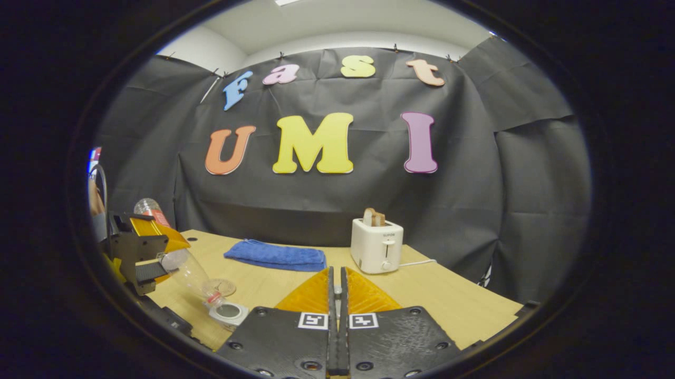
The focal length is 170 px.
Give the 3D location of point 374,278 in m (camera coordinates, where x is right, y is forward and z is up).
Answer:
(0.121, 0.481, -0.252)

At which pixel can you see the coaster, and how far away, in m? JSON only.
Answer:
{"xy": [221, 287], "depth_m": 0.329}

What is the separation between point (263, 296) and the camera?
34.7 cm

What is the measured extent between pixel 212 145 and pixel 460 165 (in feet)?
4.29

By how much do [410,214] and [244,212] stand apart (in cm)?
78.9

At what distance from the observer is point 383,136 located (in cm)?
68.4

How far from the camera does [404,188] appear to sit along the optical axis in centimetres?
70.1

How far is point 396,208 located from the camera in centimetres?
72.7

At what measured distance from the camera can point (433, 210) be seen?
0.68m

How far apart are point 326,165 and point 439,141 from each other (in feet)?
1.74

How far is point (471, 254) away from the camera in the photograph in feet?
2.10

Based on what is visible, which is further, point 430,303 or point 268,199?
point 268,199

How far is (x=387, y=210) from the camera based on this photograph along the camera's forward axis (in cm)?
73.4

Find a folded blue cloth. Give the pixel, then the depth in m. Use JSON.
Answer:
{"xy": [273, 255], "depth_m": 0.601}

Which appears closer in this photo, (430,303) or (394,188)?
(430,303)

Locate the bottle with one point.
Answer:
(184, 268)

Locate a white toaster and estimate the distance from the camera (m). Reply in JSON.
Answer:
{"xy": [376, 245], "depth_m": 0.485}

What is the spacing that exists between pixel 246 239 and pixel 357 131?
0.79 m

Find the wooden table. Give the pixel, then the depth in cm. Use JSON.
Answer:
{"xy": [449, 300], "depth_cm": 29.0}

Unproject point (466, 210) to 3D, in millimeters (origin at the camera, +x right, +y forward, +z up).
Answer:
(611, 637, -24)

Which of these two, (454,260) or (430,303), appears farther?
(454,260)

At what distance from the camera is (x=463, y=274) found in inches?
25.90
